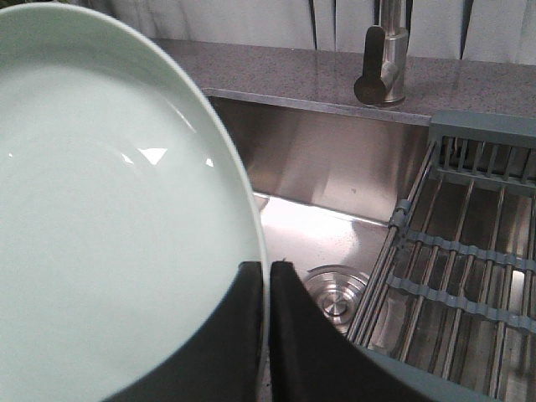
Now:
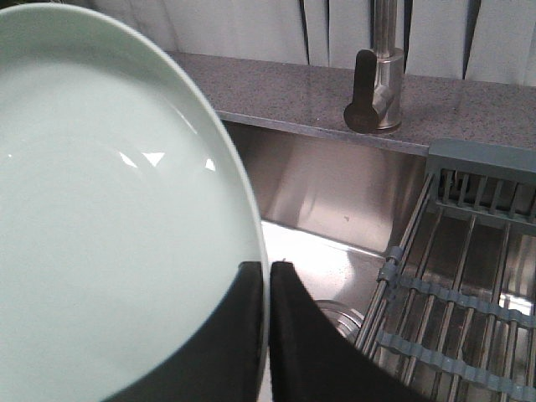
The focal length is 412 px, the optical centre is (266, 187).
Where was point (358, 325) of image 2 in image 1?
[365, 283]
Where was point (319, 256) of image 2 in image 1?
[327, 227]
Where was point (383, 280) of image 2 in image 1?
[393, 227]
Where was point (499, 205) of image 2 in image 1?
[495, 170]
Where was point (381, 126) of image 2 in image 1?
[387, 99]
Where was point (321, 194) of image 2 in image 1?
[329, 168]
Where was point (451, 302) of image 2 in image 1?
[453, 251]
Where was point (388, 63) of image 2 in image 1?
[393, 40]
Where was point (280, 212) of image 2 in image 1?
[289, 187]
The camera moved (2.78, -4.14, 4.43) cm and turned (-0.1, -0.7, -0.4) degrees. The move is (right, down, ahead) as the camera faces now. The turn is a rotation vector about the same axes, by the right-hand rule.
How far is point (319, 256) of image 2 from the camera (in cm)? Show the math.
Same point in image 1: (327, 227)
Lens distortion: small
Corrected for the turn = (327, 227) rotated by (0.1, 0.7, 0.4) degrees = (332, 227)
Disparity in y = 227 - 256 = -29 px
Pixels from centre = 227 - 187 = 40 px
Depth = (focal length · move down - pixels from centre · move ahead) / disparity = (412 · (-4.14) - 40 · 4.43) / (-29) = (-1705.68 - 177.2) / (-29) = -1882.88 / (-29) = 64.9 cm
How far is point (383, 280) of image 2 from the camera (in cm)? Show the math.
Same point in image 1: (393, 227)
Lens distortion: small
Corrected for the turn = (393, 227) rotated by (0.1, 0.7, 0.4) degrees = (398, 227)
Disparity in y = 227 - 280 = -53 px
Pixels from centre = 227 - 187 = 40 px
Depth = (focal length · move down - pixels from centre · move ahead) / disparity = (412 · (-4.14) - 40 · 4.43) / (-53) = (-1705.68 - 177.2) / (-53) = -1882.88 / (-53) = 35.5 cm
